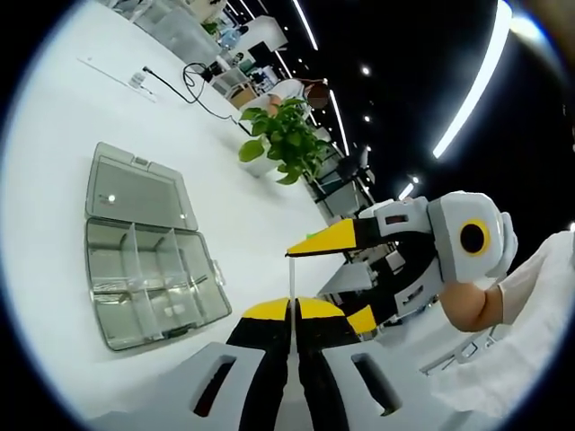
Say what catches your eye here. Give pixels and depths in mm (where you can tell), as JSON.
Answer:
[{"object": "open box", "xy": [154, 297], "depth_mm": 160}, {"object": "thin clear divider", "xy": [292, 280]}, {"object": "white workbench", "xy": [54, 180]}]

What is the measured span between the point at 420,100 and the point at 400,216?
3640 mm

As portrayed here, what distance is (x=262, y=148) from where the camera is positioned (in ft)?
1.97

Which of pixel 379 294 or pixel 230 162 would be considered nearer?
pixel 379 294

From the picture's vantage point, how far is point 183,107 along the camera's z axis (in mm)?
450

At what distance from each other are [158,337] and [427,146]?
4181 millimetres

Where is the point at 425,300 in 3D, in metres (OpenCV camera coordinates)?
(0.116, 0.074, 0.122)

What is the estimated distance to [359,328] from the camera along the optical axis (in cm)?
10.9

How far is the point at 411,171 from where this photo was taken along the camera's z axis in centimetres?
386.6

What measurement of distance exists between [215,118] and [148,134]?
449mm

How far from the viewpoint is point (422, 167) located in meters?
3.34

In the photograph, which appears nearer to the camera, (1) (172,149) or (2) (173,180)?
(2) (173,180)

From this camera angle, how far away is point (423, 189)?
12.183 ft

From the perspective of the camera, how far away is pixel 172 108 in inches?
15.40

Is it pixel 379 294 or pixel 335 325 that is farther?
pixel 379 294

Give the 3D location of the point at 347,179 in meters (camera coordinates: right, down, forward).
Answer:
(0.641, -0.412, 2.110)

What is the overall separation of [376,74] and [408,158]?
2027 mm

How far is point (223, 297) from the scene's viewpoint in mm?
208
